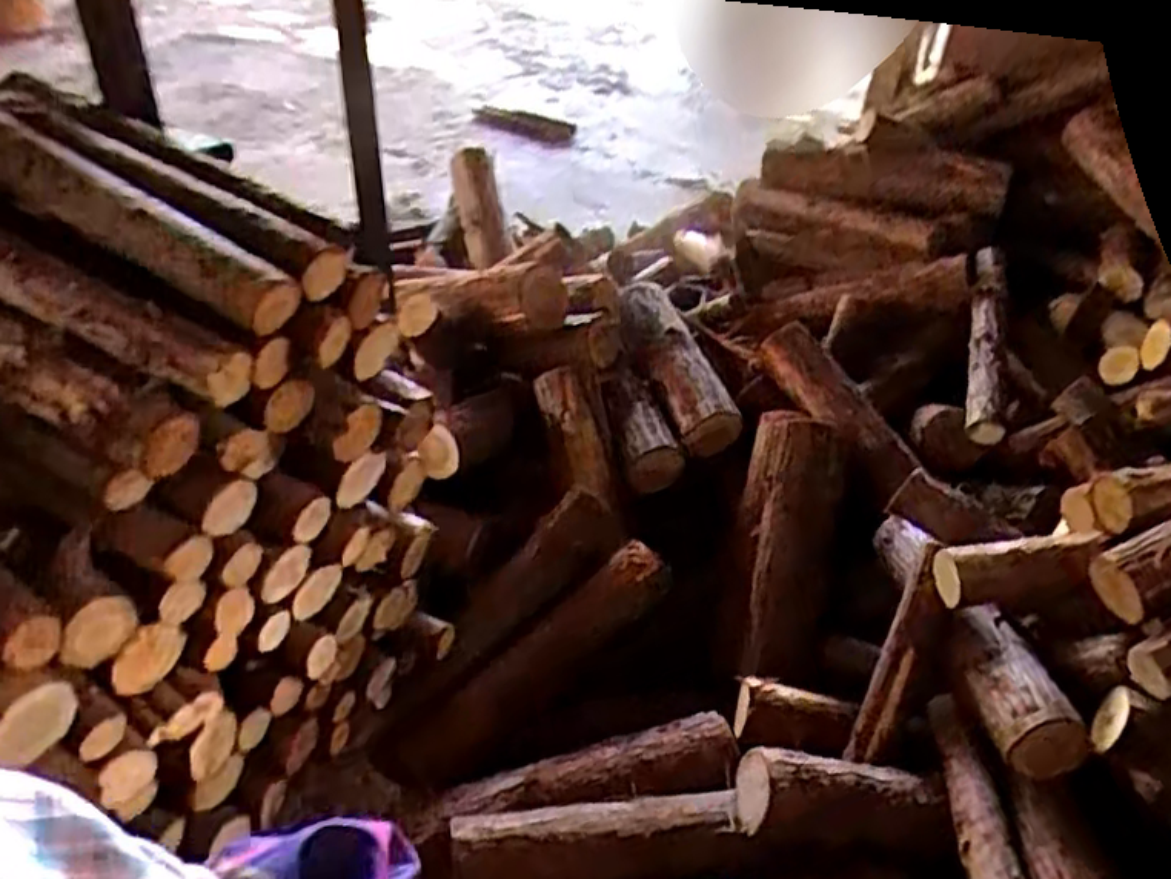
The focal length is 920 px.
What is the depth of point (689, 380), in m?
1.663
